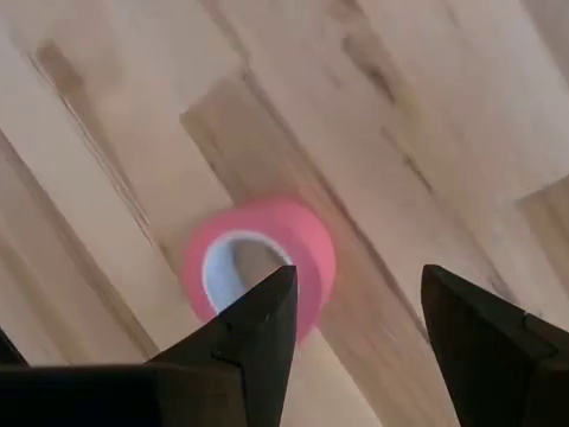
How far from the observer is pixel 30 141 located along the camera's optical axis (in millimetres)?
207

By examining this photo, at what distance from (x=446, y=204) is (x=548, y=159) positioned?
0.039 metres

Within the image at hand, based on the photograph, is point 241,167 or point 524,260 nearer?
point 524,260

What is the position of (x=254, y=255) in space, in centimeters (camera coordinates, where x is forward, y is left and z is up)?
(17.4, 1.3, -1.9)

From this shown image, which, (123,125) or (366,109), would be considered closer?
(366,109)

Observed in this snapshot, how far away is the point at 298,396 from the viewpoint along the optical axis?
0.627 ft

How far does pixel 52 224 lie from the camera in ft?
0.710

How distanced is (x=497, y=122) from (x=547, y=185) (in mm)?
29

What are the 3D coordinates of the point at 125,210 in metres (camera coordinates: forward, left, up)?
(0.198, 0.077, 0.001)

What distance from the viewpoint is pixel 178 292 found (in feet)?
0.655

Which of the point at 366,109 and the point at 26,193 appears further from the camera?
the point at 26,193

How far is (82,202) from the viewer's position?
206 millimetres

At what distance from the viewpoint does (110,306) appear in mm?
218

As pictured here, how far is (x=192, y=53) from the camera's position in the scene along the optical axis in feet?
0.540

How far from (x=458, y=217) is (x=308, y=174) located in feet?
0.204

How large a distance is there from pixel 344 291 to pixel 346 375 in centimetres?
4.3

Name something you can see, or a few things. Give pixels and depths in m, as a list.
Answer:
- roll (260,267): 0.175 m

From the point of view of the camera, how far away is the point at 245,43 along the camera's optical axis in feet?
0.509
